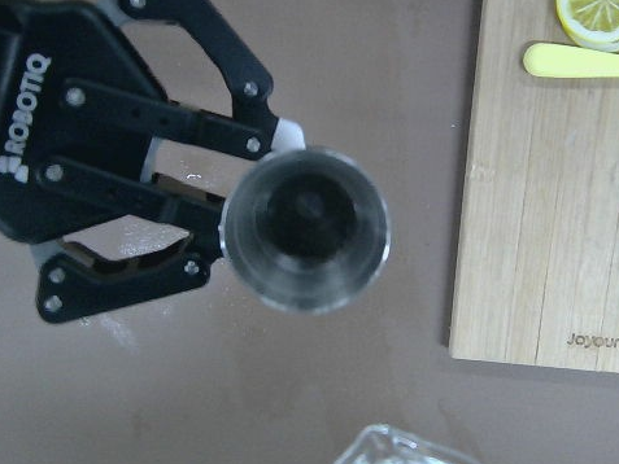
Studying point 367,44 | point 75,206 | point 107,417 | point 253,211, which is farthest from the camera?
point 107,417

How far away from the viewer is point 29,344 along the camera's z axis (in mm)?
517

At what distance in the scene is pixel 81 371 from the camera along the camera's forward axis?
1.690 feet

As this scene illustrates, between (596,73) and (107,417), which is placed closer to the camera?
(596,73)

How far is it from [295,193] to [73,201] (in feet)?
0.247

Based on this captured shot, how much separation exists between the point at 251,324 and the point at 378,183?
0.502ft

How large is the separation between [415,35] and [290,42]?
9.3 centimetres

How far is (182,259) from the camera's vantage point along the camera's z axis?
8.47 inches

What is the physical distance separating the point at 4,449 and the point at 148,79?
462 millimetres

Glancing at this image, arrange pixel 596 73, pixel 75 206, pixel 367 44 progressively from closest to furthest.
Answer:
pixel 75 206
pixel 596 73
pixel 367 44

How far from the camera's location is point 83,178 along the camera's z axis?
0.656 feet

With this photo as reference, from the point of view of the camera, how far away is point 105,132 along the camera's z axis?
20.1cm

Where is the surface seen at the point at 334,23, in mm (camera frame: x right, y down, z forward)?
(18, -153, 439)

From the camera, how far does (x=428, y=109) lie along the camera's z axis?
17.31 inches

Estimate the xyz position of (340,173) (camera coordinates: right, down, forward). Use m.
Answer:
(0.009, -0.017, 0.176)

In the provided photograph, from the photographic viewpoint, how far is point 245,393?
1.637ft

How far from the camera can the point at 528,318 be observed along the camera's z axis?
1.443ft

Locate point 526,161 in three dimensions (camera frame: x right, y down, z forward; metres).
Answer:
(0.155, -0.051, 0.420)

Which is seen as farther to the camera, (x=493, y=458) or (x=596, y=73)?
(x=493, y=458)

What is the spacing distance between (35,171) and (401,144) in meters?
0.296

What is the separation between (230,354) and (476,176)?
0.793ft

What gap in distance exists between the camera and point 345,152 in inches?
17.86

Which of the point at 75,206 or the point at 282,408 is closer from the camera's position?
the point at 75,206
